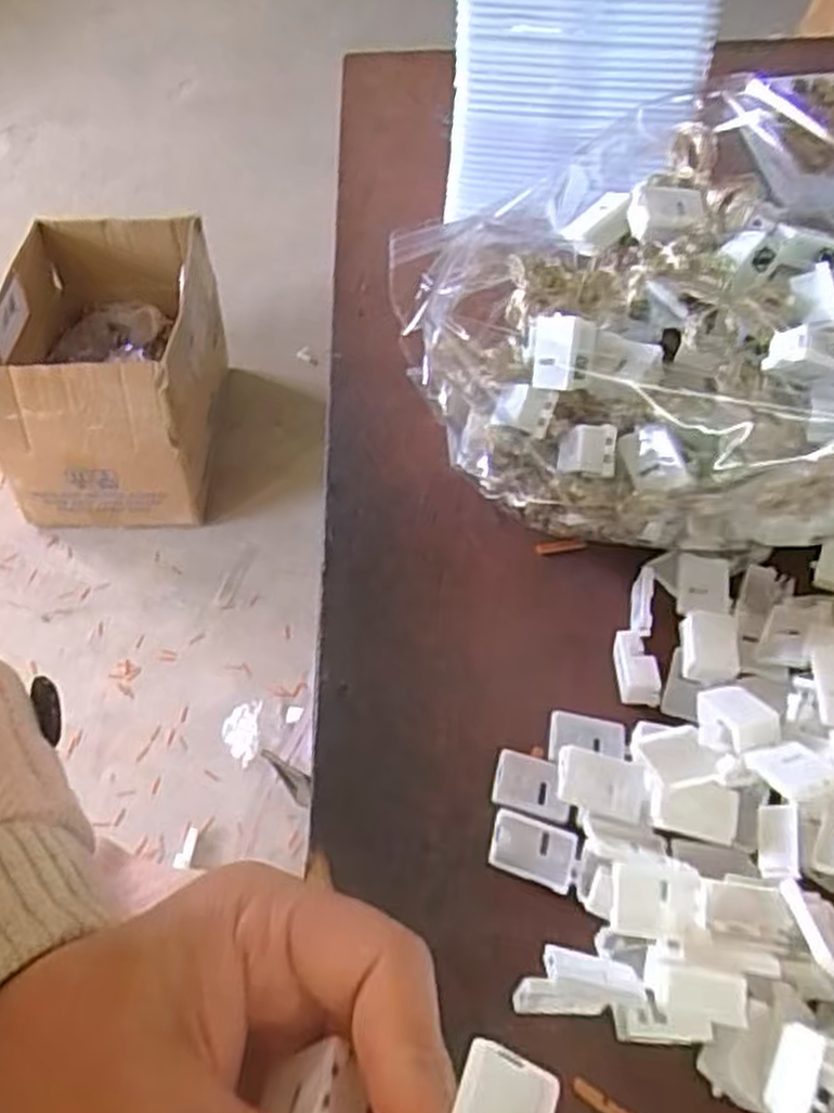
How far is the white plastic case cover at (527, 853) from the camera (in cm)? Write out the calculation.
Endpoints: (491, 835), (576, 867)
Actual size ≈ 3.1 cm
Size in pixels = √((576 − 491)² + (867 − 835)²) = 91 px
Focal length ≈ 850 px
Distance = focal length × actual size / size in pixels = 850 × 3.1 / 91 = 29.0 cm
